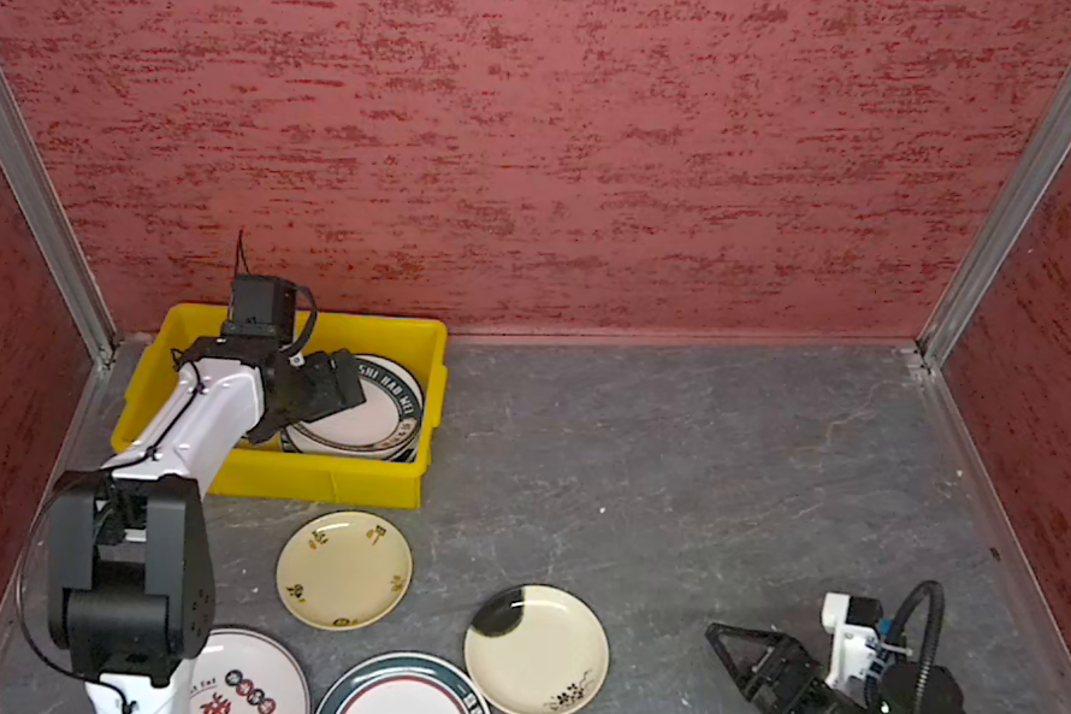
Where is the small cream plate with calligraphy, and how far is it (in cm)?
(342, 570), 99.4 cm
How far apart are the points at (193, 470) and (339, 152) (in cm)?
56.8
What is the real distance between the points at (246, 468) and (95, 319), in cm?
41.7
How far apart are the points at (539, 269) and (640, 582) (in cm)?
44.2
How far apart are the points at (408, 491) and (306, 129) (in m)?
0.442
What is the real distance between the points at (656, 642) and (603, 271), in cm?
50.7
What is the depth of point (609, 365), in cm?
123.5
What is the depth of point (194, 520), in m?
0.576
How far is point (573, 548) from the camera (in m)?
1.033
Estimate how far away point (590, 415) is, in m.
1.167
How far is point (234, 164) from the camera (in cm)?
106.3
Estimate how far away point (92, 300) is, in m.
1.214
